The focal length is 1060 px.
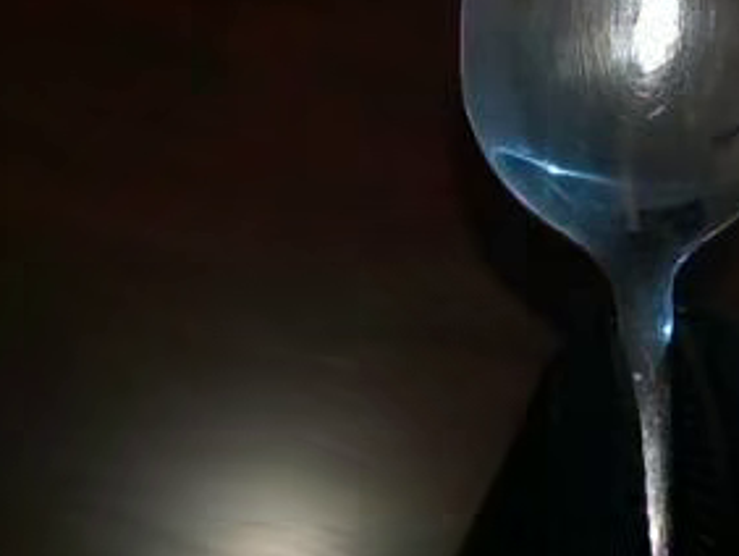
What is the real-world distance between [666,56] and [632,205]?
1.6 cm

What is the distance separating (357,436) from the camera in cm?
12.3

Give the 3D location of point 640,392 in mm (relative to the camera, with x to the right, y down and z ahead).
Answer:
(23, 10, 90)

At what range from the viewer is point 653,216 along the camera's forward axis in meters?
0.111

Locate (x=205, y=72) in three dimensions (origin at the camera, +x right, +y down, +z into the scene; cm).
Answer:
(-2.0, -2.6, 13.6)

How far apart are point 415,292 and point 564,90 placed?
3.1 centimetres

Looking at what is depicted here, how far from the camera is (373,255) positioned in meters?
0.133

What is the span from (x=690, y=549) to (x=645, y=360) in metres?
0.028

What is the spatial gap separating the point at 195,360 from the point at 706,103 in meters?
0.064

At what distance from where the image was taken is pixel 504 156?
12.1 centimetres

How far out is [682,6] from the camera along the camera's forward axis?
0.344 feet

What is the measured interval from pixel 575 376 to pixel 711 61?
0.037 m

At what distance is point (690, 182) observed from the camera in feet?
0.359

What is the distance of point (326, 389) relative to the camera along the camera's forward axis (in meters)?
0.124

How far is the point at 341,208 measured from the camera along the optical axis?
136 mm

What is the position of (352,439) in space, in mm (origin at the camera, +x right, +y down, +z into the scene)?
(-2, 18, 123)

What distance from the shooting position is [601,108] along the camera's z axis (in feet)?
0.366
